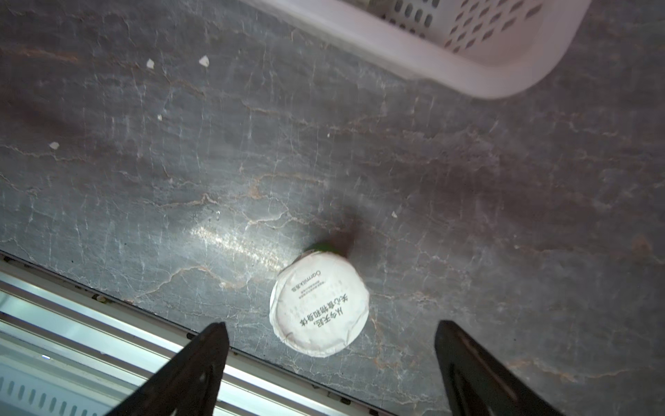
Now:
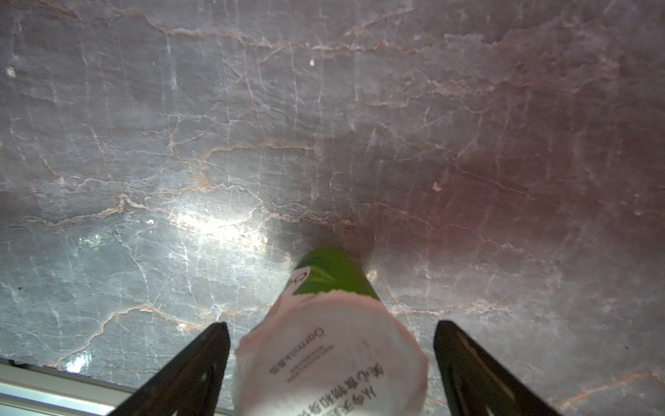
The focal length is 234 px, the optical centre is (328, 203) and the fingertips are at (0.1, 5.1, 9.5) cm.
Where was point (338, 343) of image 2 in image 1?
[327, 280]
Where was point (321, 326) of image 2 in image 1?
[319, 270]
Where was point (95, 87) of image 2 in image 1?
[204, 131]
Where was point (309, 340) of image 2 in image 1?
[312, 276]
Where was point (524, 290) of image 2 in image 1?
[446, 289]
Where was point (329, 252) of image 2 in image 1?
[325, 245]
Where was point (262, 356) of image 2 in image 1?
[289, 280]
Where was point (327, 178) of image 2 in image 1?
[329, 200]
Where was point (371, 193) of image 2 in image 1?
[354, 213]
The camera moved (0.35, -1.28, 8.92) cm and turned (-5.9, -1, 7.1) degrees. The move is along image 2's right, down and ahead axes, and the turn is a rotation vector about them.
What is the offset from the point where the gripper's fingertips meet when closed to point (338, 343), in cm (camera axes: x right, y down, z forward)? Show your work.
Same point in image 1: (327, 280)
Lens distortion: small
Corrected for the turn = (327, 280) rotated by (5.9, 1, -7.1) degrees = (339, 253)
Parallax in y = 253 - 343 = -90 px
Pixels from centre = 253 - 203 = 50 px
Depth = (focal length × move down - pixels from centre × move ahead) / parallax = (234 × (-1.28) - 50 × 8.92) / (-90) = (-299.52 - 446) / (-90) = -745.52 / (-90) = 8.3 cm
Right of the camera ≈ 0.4 cm
Down from the camera ≈ 4.6 cm
Offset = (right, down, depth) - fingertips = (0.4, 4.6, 8.3) - (0.1, 5.1, 9.5) = (0.3, -0.5, -1.2) cm
Between the fingers? yes
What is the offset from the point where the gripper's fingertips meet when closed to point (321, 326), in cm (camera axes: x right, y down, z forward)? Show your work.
Same point in image 1: (319, 270)
Lens distortion: small
Corrected for the turn = (319, 270) rotated by (5.9, 1, -7.1) degrees = (330, 245)
Parallax in y = 245 - 326 = -81 px
Pixels from centre = 245 - 203 = 42 px
Depth = (focal length × move down - pixels from centre × move ahead) / parallax = (234 × (-1.28) - 42 × 8.92) / (-81) = (-299.52 - 374.64) / (-81) = -674.16 / (-81) = 8.3 cm
Right of the camera ≈ -0.3 cm
Down from the camera ≈ 4.1 cm
Offset = (right, down, depth) - fingertips = (-0.3, 4.1, 8.3) - (0.1, 5.1, 9.5) = (-0.4, -1.0, -1.2) cm
Between the fingers? maybe
